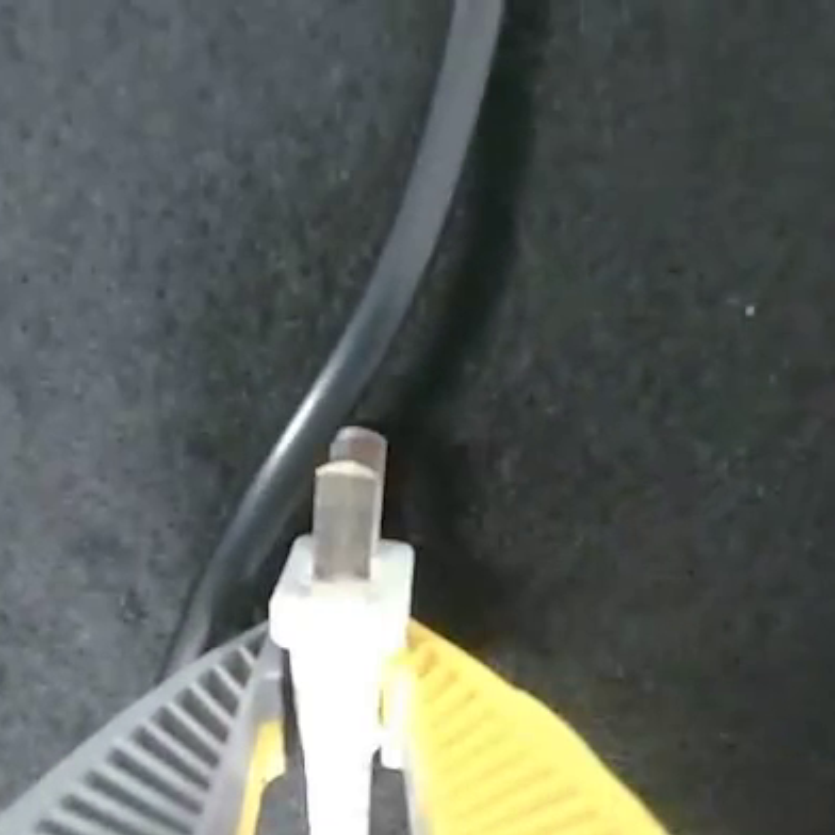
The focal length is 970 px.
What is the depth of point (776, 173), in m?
0.11
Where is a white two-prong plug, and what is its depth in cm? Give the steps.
Pixel: (344, 586)
Endpoints: (271, 632), (392, 654)
Span in the image = √((392 − 271)² + (654 − 632)²) = 123 px
Actual span ≈ 1.4 cm
Distance = focal length × actual span / span in the image = 970 × 1.4 / 123 = 11.0 cm
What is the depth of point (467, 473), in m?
0.12
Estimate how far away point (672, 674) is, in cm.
13.0
